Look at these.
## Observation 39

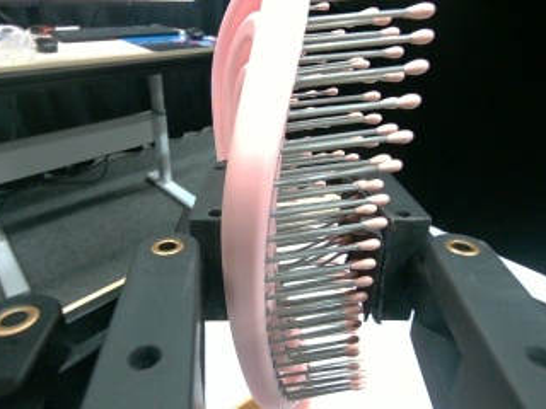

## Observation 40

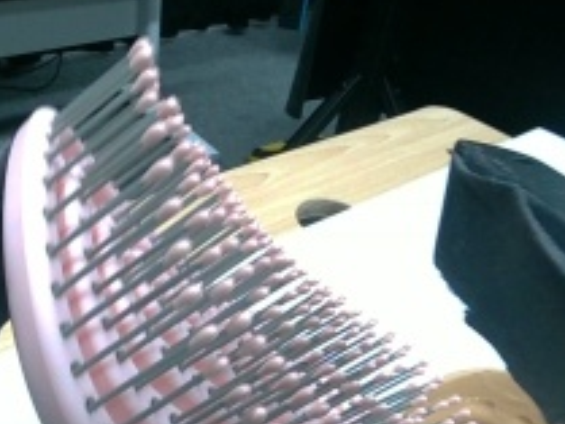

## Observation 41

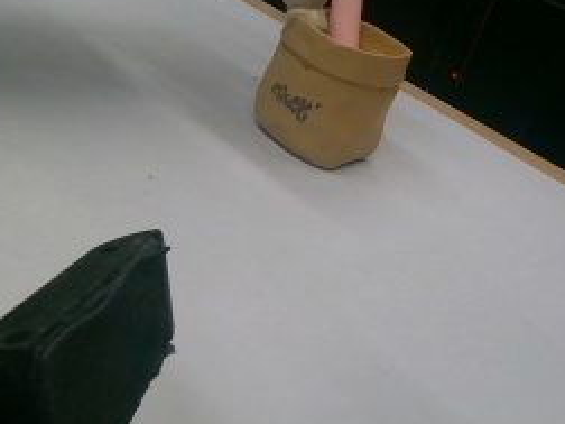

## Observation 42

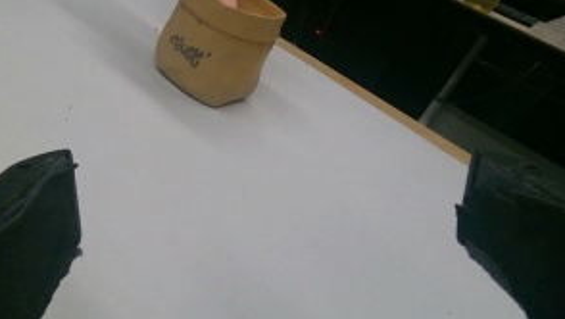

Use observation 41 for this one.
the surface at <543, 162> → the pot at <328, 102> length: 310 mm
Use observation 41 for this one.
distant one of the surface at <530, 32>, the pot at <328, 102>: the surface at <530, 32>
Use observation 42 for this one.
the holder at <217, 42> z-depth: 283 mm
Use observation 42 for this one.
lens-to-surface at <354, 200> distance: 288 mm
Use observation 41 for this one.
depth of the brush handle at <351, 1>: 296 mm
